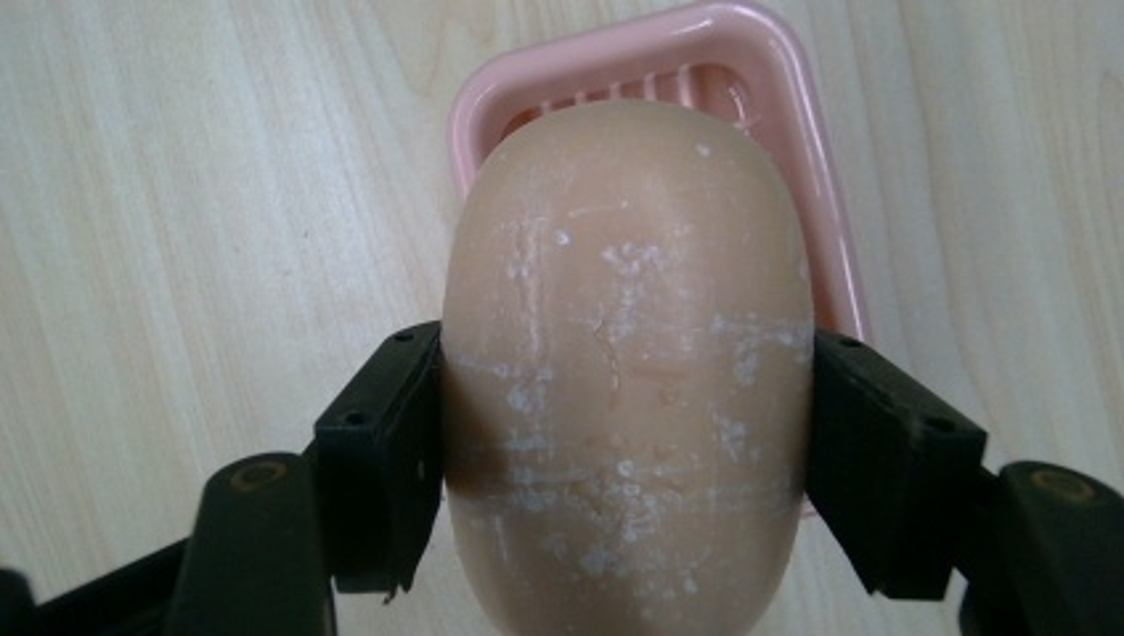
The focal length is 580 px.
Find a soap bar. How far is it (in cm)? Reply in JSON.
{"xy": [626, 332], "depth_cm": 7.1}
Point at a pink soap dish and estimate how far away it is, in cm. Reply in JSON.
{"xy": [709, 56], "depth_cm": 13.2}
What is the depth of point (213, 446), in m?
0.17
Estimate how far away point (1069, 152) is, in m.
0.16
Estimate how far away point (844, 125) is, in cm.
16.0
